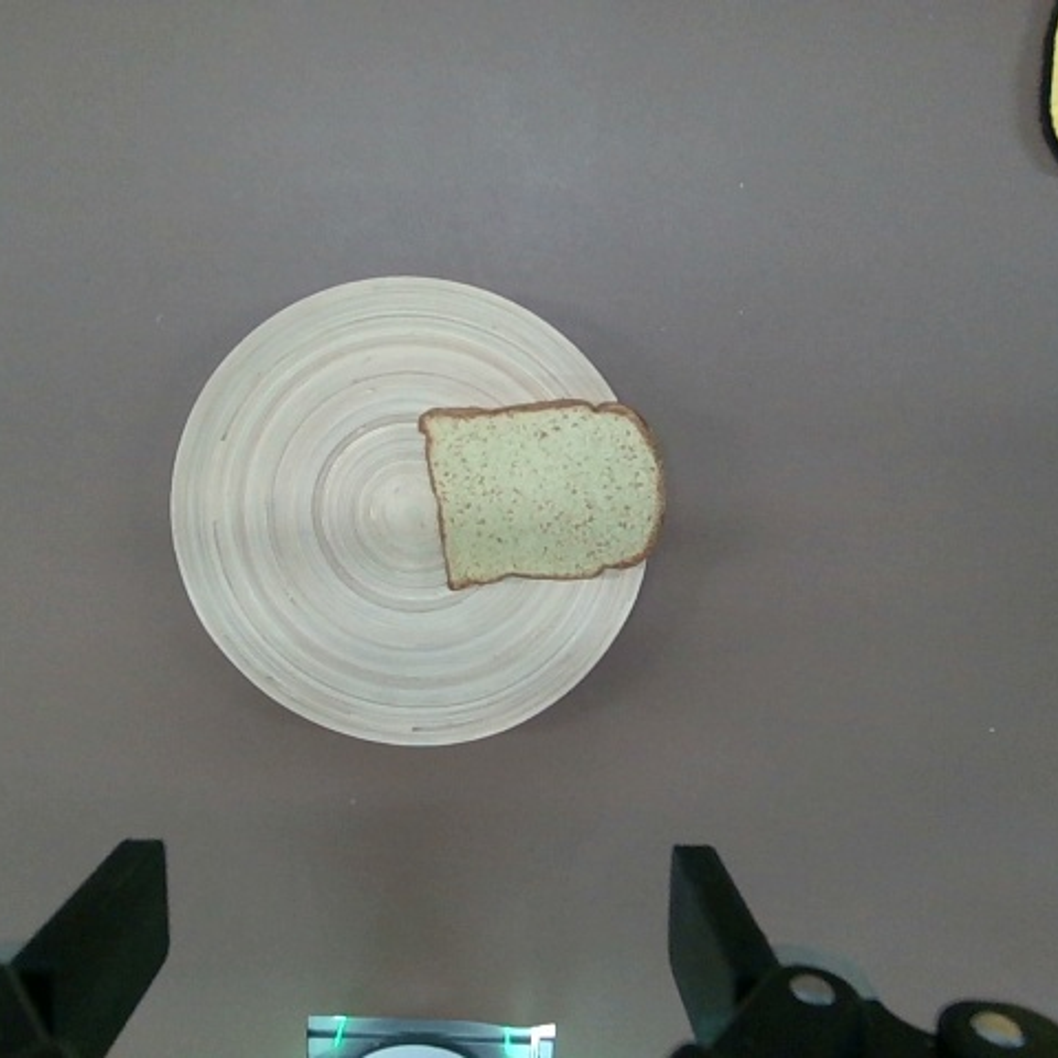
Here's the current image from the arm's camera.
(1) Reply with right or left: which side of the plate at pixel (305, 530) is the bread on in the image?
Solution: Right
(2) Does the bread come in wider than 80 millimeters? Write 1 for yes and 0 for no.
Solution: 1
